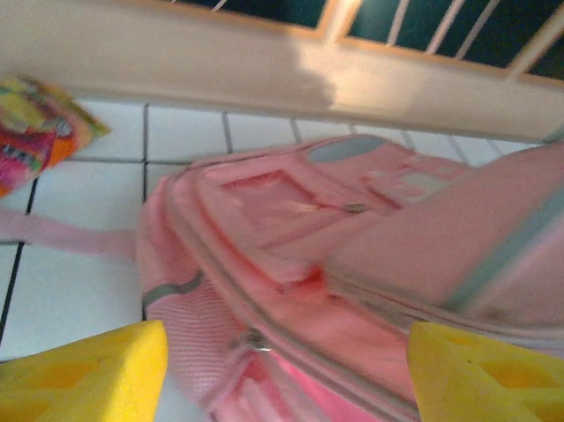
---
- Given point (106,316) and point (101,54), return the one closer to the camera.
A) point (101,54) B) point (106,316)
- B
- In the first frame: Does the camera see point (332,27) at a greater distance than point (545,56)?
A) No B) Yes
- A
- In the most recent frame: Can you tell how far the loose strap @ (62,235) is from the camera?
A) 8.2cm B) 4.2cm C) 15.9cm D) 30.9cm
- D
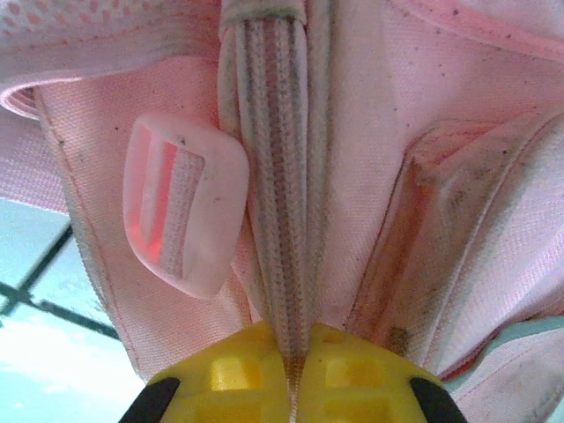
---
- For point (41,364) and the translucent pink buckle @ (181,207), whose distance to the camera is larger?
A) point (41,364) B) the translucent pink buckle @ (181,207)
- A
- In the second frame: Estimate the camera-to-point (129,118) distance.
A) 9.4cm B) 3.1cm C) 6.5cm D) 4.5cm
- A
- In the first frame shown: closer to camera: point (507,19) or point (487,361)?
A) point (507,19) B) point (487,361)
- B
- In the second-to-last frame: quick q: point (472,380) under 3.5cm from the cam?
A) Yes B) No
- B
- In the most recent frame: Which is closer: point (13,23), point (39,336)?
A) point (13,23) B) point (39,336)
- A
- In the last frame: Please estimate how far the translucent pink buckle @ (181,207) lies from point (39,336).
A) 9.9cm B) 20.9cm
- A
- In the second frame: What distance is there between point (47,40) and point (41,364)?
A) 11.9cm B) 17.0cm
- A
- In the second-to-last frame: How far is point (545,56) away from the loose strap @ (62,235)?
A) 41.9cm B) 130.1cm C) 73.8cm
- C
